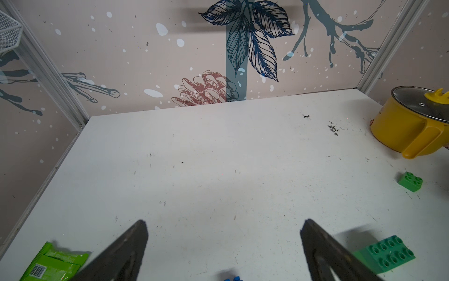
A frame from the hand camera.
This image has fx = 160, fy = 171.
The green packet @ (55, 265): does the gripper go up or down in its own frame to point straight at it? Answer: down
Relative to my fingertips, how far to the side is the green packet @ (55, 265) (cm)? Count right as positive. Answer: -28.2
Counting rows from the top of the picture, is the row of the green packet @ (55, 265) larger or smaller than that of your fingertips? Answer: larger
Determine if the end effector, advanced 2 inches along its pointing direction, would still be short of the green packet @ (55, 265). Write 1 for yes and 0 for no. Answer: 1
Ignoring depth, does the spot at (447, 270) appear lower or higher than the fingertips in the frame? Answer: lower
